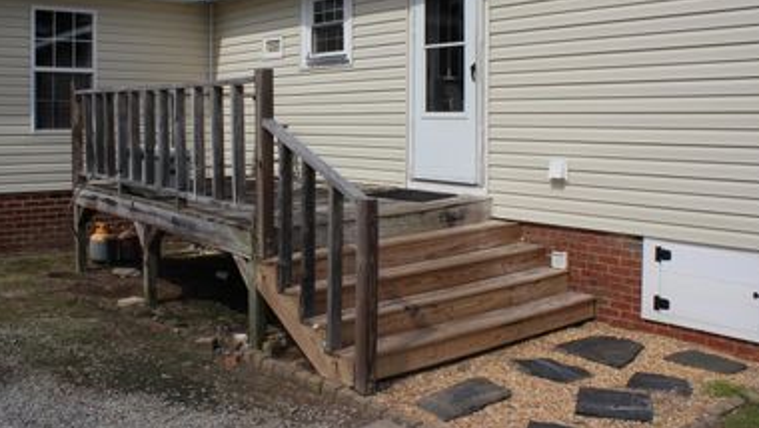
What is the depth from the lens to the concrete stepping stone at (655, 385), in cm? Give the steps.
Edges: (628, 380), (692, 389)
Actual size across the line of sight ~ 35.5 cm
Apparent size = sqrt((692 - 628)**2 + (389 - 380)**2) = 65 px
Focal length ~ 800 px
Distance from the camera = focal length * actual size / apparent size = 800 * 35.5 / 65 = 436.9 cm
